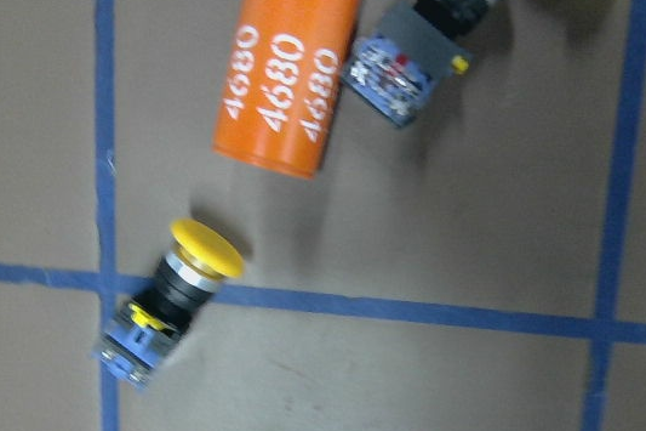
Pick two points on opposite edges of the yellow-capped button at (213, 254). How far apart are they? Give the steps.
True size ≈ 3.7 cm
Opposite edges: (178, 219), (235, 276)
Size in pixels = √((235 − 178)² + (276 − 219)²) = 81 px
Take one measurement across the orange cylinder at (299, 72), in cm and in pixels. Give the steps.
True size ≈ 4.4 cm
Opposite edges: (230, 56), (339, 82)
Size in pixels = √((339 − 230)² + (82 − 56)²) = 112 px
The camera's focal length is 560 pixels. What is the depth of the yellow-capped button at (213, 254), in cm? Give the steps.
Depth = focal length × true size ÷ size in pixels = 560 × 3.7 ÷ 81 = 25.6 cm
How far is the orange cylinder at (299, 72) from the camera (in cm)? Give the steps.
Depth = focal length × true size ÷ size in pixels = 560 × 4.4 ÷ 112 = 22.0 cm
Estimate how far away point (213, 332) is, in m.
0.282
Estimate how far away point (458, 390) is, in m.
0.274
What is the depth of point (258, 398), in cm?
28.6
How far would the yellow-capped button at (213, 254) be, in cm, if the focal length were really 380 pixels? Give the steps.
Depth = focal length × true size ÷ size in pixels = 380 × 3.7 ÷ 81 = 17.4 cm
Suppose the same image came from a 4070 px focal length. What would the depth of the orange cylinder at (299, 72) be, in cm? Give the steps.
Depth = focal length × true size ÷ size in pixels = 4070 × 4.4 ÷ 112 = 159.9 cm
